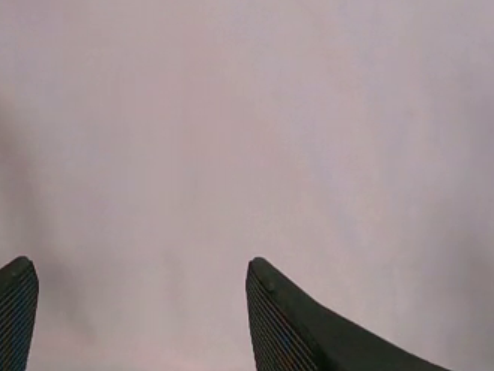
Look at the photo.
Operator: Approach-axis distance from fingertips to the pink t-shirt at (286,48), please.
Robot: About 16.1 cm
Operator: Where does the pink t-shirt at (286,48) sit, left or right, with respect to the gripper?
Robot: Right
